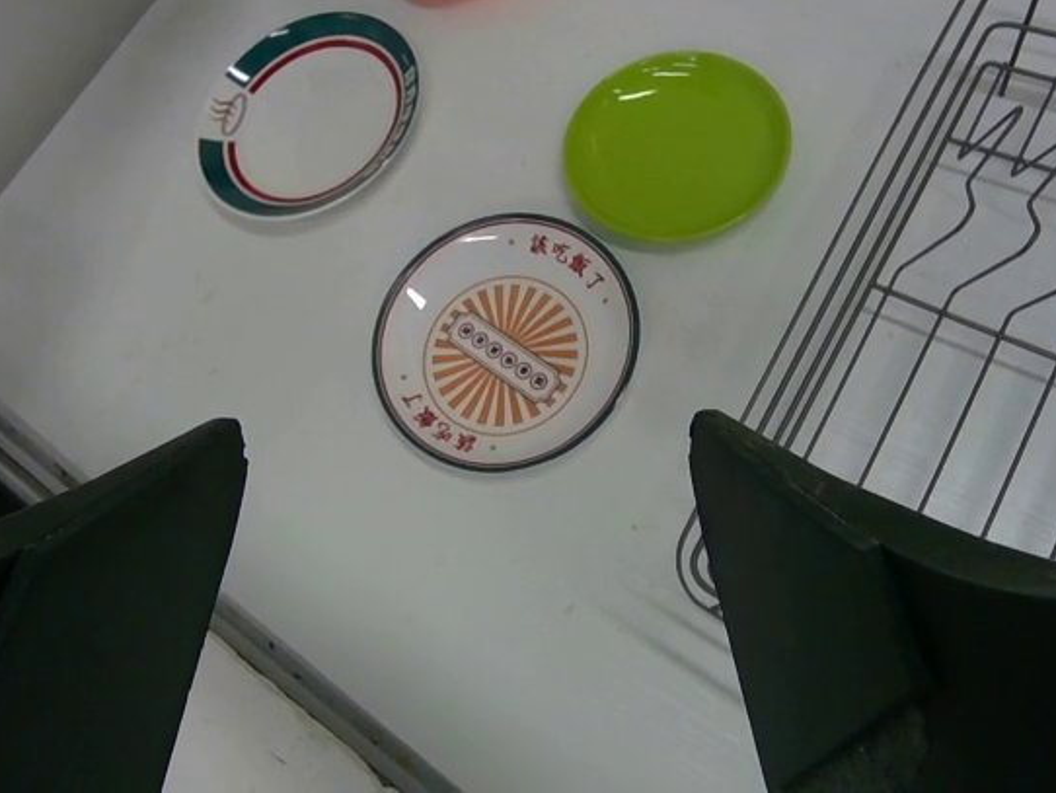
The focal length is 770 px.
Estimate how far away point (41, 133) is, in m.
0.76
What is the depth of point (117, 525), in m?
0.10
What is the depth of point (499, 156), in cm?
57.2
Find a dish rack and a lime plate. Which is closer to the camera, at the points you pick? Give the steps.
Dish rack: at (938, 375), depth: about 43.6 cm
Lime plate: at (677, 149), depth: about 53.0 cm
Compare the depths: 43.6 < 53.0
Closer: dish rack
